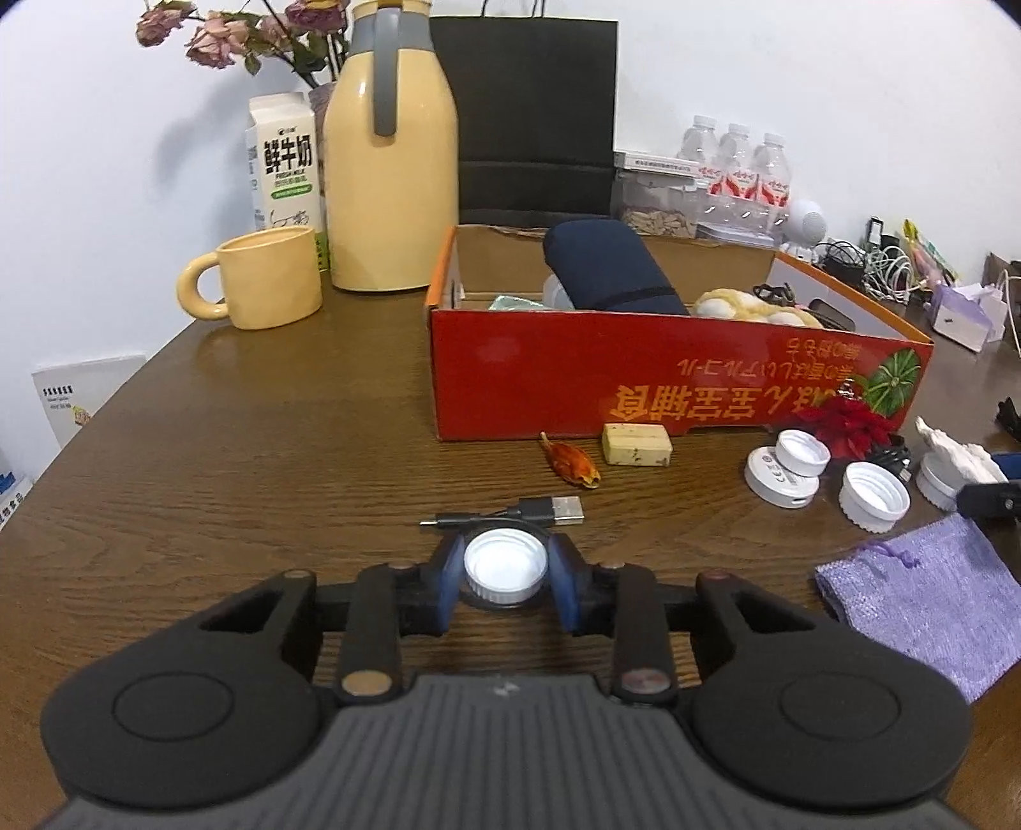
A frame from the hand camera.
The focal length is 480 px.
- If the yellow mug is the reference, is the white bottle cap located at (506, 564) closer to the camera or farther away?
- closer
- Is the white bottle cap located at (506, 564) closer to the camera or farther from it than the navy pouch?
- closer
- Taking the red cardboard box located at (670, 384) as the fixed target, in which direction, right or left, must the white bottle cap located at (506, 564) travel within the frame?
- right
